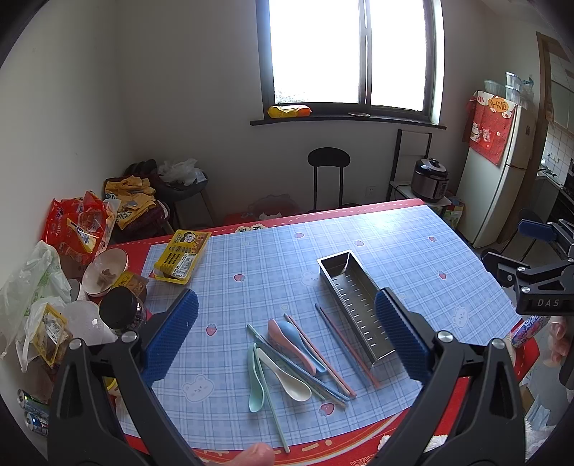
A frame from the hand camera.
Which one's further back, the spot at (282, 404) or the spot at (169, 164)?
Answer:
The spot at (169, 164).
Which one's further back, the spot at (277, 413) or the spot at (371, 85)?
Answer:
The spot at (371, 85).
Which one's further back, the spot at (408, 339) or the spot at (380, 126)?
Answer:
The spot at (380, 126).
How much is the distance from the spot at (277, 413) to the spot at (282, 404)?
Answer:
20 mm.
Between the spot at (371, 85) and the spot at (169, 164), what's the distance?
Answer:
1410 mm.
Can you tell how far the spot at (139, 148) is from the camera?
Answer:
1067 mm.
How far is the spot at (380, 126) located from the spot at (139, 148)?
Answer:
1586 mm.
